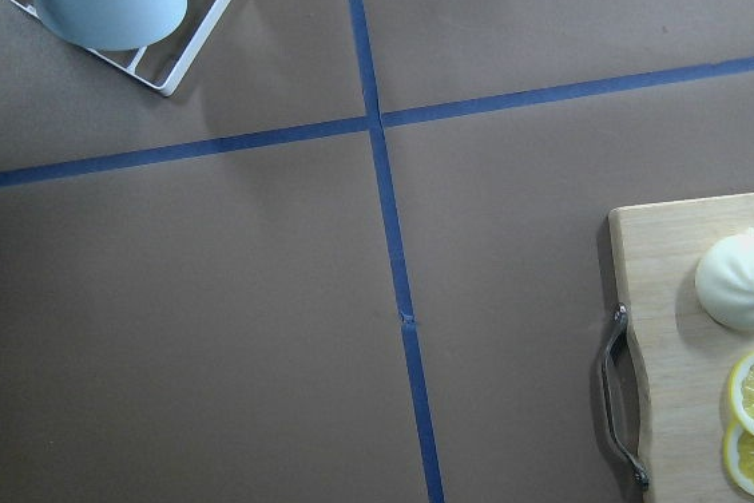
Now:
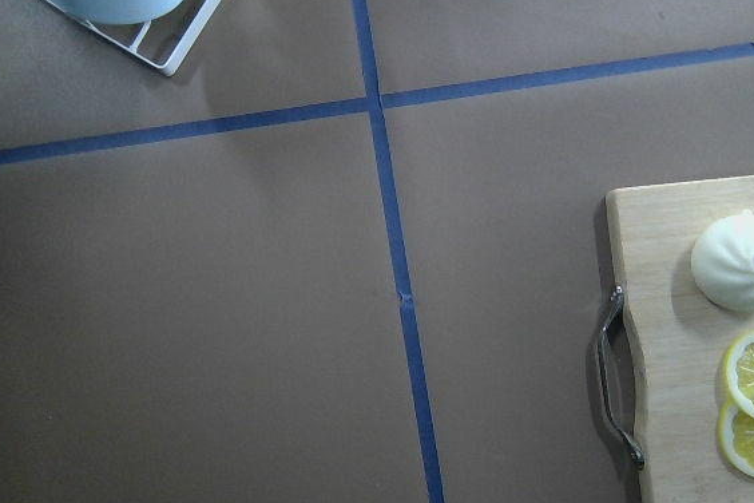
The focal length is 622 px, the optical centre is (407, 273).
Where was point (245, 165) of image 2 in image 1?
[245, 185]
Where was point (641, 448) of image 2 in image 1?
[645, 469]
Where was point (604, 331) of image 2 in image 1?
[608, 351]
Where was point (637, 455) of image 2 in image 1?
[641, 476]
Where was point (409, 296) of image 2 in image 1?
[411, 317]
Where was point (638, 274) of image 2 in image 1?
[642, 294]
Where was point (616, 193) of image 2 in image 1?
[619, 211]
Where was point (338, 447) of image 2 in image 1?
[341, 469]
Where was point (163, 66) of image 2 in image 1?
[161, 86]
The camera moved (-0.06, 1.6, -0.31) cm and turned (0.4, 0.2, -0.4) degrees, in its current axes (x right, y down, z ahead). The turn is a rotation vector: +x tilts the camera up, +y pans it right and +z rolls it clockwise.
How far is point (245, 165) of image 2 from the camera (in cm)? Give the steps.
Match in image 1: (245, 185)
Lens distortion: small
Corrected for the turn = (245, 185) rotated by (-0.4, -0.2, 0.4) degrees = (243, 188)
Parallax in y = 188 − 165 = 23 px
Pixels from centre = 188 − 273 = -85 px
Depth = (focal length × move down − pixels from centre × move ahead) ÷ parallax = (622 × 1.6 − (-85) × (-0.31)) ÷ 23 = (995.2 − 26.35) ÷ 23 = 968.85 ÷ 23 = 42.1 cm
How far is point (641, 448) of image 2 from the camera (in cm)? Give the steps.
Match in image 1: (645, 469)
Lens distortion: small
Corrected for the turn = (645, 469) rotated by (-0.4, -0.2, 0.4) degrees = (642, 475)
Parallax in y = 475 − 448 = 27 px
Pixels from centre = 475 − 273 = 202 px
Depth = (focal length × move down − pixels from centre × move ahead) ÷ parallax = (622 × 1.6 − 202 × (-0.31)) ÷ 27 = (995.2 − (-62.62)) ÷ 27 = 1057.82 ÷ 27 = 39.2 cm
